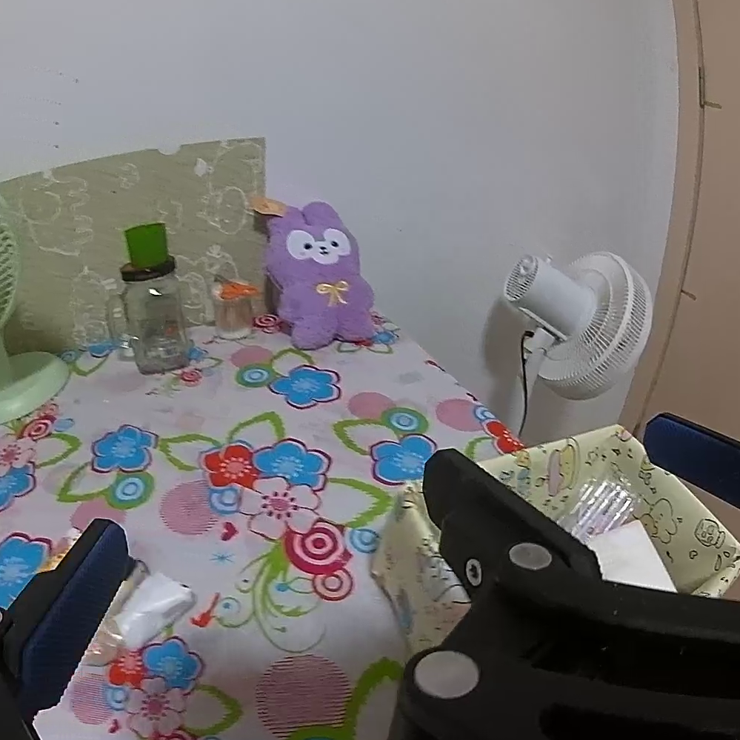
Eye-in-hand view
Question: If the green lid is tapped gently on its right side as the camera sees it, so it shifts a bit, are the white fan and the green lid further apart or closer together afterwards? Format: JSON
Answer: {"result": "further apart"}

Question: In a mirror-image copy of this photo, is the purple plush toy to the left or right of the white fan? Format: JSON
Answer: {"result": "right"}

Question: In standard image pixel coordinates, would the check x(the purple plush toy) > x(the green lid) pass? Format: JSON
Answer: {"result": "yes"}

